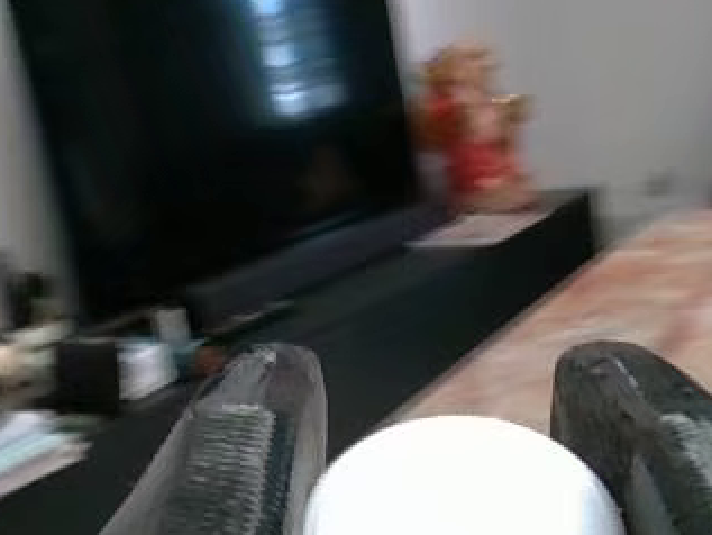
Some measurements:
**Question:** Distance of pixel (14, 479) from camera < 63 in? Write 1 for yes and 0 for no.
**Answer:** 1

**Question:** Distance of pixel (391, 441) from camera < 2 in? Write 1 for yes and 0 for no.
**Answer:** 0

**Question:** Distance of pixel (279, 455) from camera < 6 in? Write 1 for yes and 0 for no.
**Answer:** 1

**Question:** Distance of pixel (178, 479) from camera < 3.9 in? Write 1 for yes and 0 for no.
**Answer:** 1

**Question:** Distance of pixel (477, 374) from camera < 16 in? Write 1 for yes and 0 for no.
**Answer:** 0

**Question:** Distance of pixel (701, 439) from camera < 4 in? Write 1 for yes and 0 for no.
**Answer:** 1

